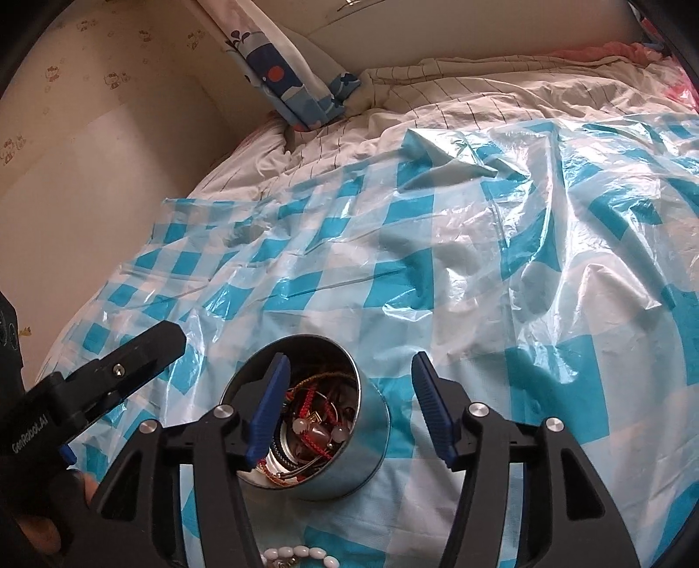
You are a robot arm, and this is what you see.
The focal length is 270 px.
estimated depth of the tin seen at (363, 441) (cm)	11.8
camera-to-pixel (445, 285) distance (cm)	19.5
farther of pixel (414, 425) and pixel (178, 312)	pixel (178, 312)
